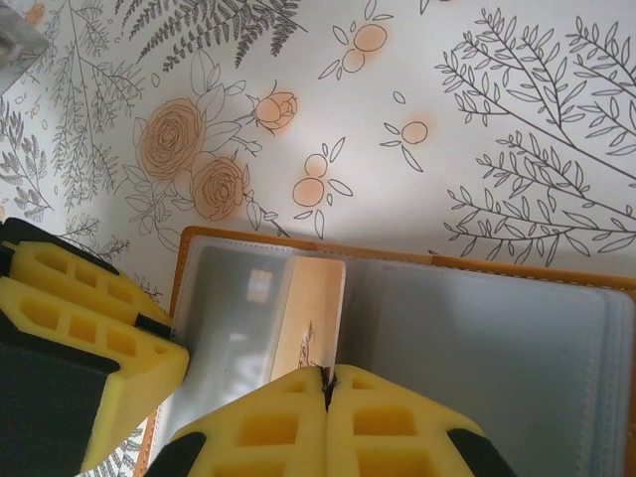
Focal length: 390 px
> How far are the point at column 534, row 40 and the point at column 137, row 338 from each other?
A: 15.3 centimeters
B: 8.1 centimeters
A
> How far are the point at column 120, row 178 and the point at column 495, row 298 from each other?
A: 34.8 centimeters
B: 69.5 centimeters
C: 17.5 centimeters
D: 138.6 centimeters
C
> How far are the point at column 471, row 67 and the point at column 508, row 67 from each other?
1.1 centimeters
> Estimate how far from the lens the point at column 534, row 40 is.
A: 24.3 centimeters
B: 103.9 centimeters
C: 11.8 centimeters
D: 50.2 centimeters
C
